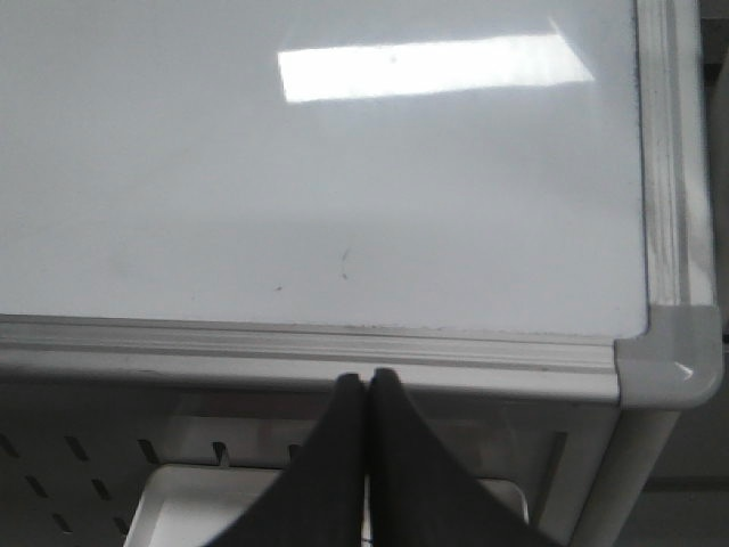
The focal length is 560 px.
Q: Please tell me the depth of the whiteboard @ (228,195) as seen from the camera. Tell me briefly.
A: Around 19.4 cm.
Q: Taking depth into account, what's the distance between the whiteboard @ (228,195) and the white tray @ (204,500)? Answer in a sentence.
A: I get 20.3 cm.
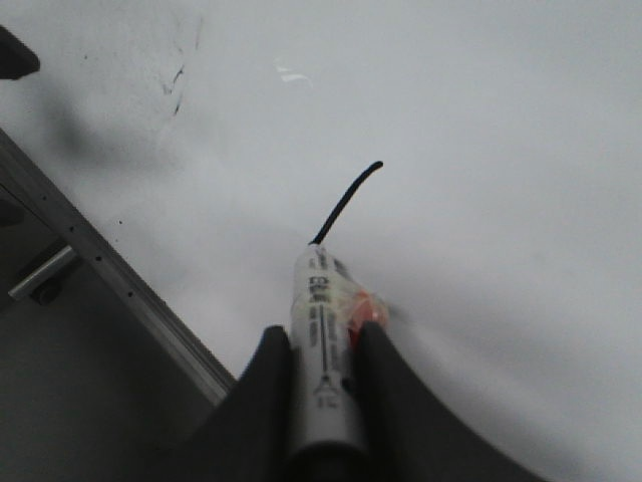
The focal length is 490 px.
Q: Please tell me the depth of the marker barrel @ (324,332) as seen from the camera. Tell me briefly.
A: Around 10.3 cm.
Q: Taking depth into account, what's the distance between the point at (117,232) and the point at (280,139)? Answer in a sentence.
A: I get 12.6 cm.
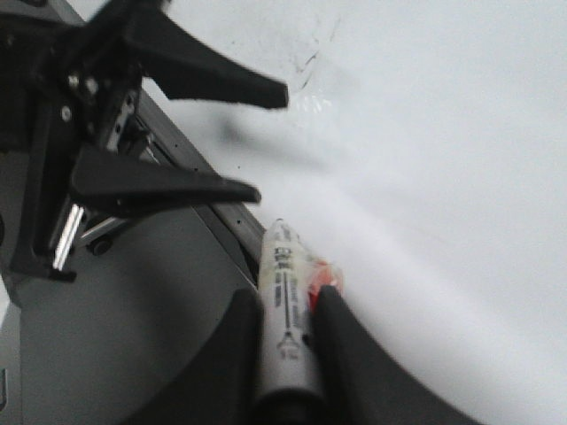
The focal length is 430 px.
Q: Please tell me the depth of the whiteboard @ (424,132) as seen from the camera. Tell me briefly.
A: Around 23.3 cm.
Q: Taking depth into account, what's the distance between the point at (198,110) and the point at (531,120)? Answer in a sentence.
A: I get 24.2 cm.
